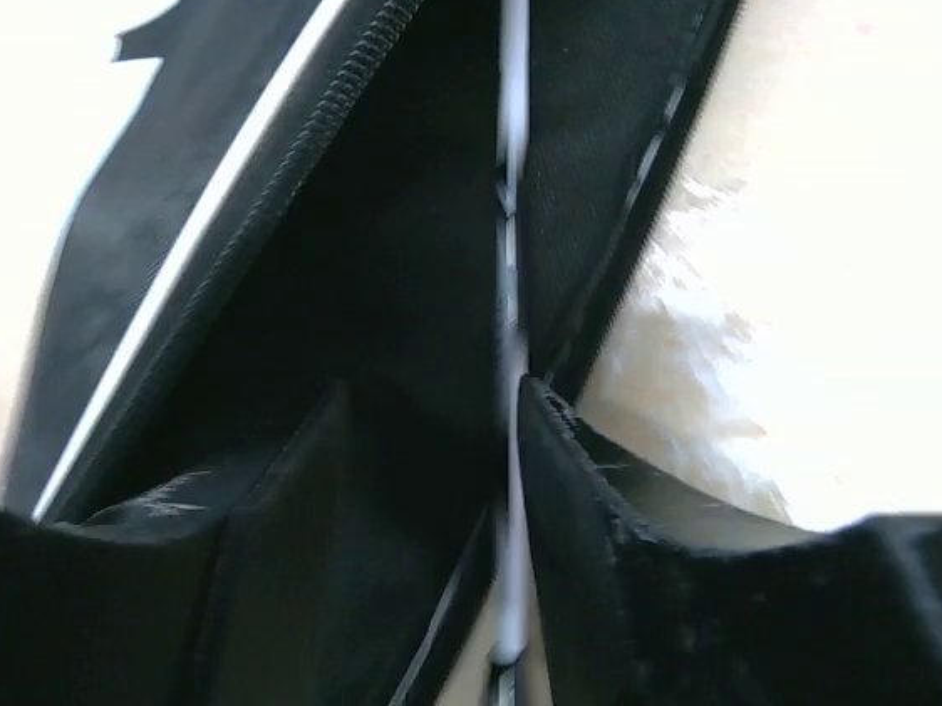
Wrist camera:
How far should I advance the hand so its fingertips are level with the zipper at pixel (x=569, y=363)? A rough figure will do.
About 0.02 meters, forward only.
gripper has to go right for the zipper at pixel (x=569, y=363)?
yes
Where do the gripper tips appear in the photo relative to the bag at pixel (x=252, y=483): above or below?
In the photo, the gripper tips are above the bag at pixel (x=252, y=483).
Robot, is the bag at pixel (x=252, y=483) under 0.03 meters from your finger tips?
no
